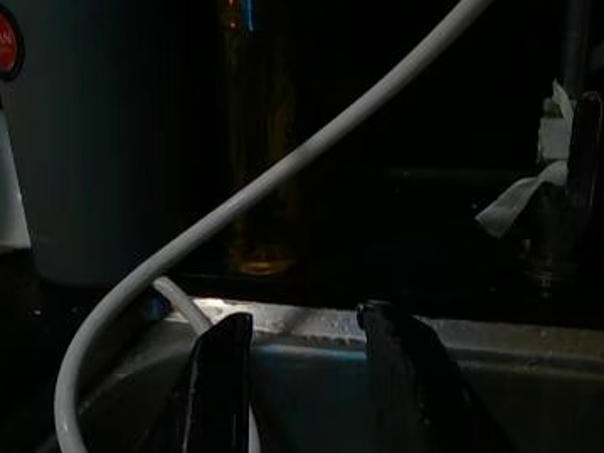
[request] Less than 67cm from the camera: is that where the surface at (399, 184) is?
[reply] Yes.
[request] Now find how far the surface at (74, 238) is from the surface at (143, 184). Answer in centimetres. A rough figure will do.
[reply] ~6cm.
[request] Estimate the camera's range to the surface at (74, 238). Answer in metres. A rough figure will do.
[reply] ~0.42m.
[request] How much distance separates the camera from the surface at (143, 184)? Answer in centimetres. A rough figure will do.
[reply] ~42cm.
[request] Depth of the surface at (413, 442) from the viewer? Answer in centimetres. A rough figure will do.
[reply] ~8cm.
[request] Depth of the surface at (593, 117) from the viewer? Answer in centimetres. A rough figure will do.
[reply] ~38cm.
